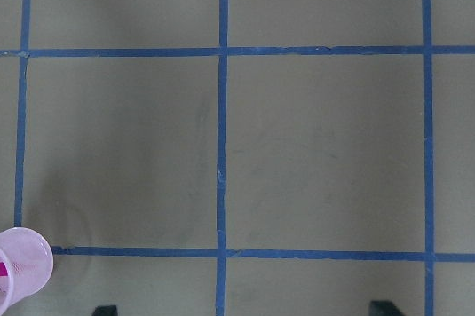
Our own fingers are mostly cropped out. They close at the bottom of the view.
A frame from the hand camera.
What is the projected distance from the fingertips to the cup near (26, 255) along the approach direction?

about 27.2 centimetres

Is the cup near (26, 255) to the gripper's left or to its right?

left

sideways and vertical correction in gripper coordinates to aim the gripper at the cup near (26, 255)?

20.9 centimetres left, 7.0 centimetres down

